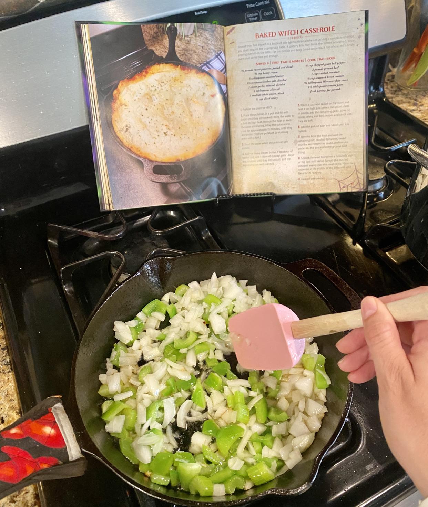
Range to the recipe page at (298, 103)? A rough figure will do. Say it as you would aloud.
=> Sixty-eight centimetres
The diced green bell pepper at (321, 373) and the cast iron burner grate at (119, 251): which one is nearer to the camera?
=> The diced green bell pepper
Along the viewing direction, how far away is the cookbook page at (157, 112)? A rough figure will do. Say it as you would aloud.
=> Sixty-six centimetres
By how much does the camera's distance to point (263, 245) exceed its distance to point (21, 39)? A rough figure will do. Say it as you would aloud.
=> Thirteen centimetres
Could you work out the distance between the recipe page at (298, 103) and the diced green bell pepper at (321, 373)? A rough figure will do. Say it as you would aloud.
=> Thirty-five centimetres
How far back from the lens is point (339, 127)? A rough figure will do. Say it as you would aloud.
=> Sixty-nine centimetres
Depth reading at point (123, 86)? A rough figure will do. Say it as you would aloud.
=> Sixty-five centimetres
Judging from the image, how far is the cookbook page at (157, 112) from the cast iron burner grate at (119, 251)? A rough figure will do. Say it as you would aloud.
=> Twenty centimetres
